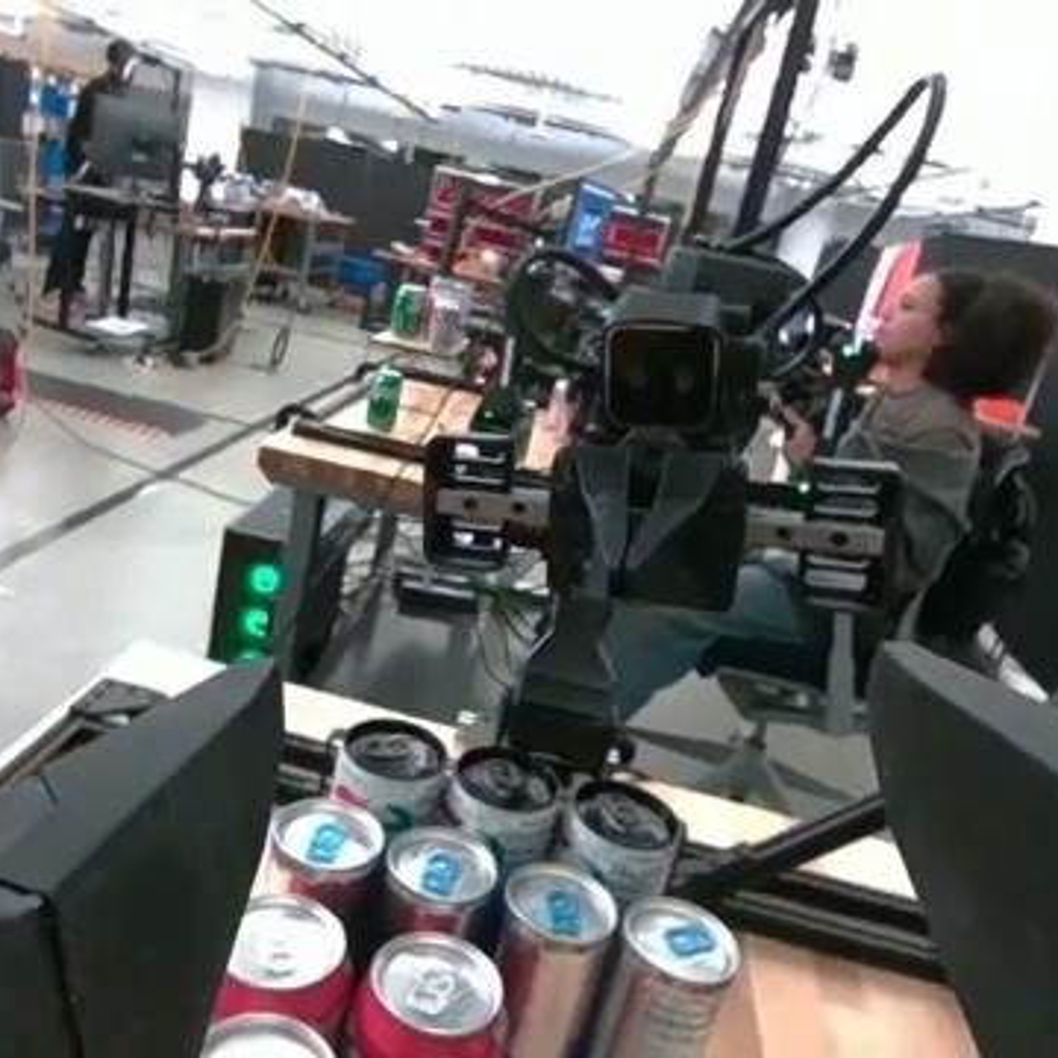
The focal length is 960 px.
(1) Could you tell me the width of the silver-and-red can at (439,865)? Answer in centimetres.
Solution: Approximately 5.0 cm.
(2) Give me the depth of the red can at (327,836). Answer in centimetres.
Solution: Looks like 44.7 cm.
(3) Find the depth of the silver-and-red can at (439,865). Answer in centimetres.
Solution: The depth is 44.1 cm.
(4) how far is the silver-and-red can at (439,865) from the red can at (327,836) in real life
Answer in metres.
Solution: I'd say 0.054 m.
